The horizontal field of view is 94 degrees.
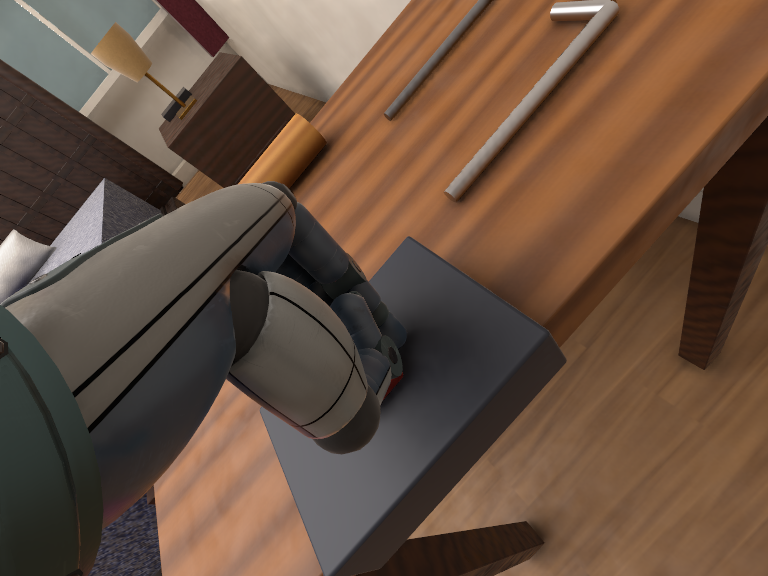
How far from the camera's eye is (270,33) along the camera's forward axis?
199.5cm

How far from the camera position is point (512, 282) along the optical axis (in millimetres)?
207

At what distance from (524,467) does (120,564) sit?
3.148 ft

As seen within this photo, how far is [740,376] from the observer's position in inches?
27.85

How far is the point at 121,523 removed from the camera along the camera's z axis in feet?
2.502

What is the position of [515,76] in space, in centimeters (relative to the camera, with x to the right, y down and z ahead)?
(10.4, -16.7, 28.2)

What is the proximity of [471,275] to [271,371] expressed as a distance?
0.548 ft

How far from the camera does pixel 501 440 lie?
0.896 m

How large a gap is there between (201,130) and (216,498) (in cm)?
195.7

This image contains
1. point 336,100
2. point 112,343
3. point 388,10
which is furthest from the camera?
point 388,10

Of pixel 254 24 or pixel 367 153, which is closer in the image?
pixel 367 153

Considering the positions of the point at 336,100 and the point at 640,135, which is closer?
the point at 640,135

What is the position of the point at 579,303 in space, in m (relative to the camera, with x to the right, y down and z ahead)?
(0.107, 0.008, 0.196)

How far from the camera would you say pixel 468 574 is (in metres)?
0.461

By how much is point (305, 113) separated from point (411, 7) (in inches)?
89.67

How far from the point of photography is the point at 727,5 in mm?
208

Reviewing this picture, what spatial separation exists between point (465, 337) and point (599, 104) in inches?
7.20

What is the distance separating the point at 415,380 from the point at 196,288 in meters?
0.119

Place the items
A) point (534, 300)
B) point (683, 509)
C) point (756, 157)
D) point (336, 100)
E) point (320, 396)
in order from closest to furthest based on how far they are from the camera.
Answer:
point (320, 396) → point (534, 300) → point (756, 157) → point (336, 100) → point (683, 509)

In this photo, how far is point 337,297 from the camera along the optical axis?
139mm

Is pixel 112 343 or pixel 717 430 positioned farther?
pixel 717 430

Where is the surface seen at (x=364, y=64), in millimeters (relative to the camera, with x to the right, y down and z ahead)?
(-24, -278, 446)

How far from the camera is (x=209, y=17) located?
2676mm
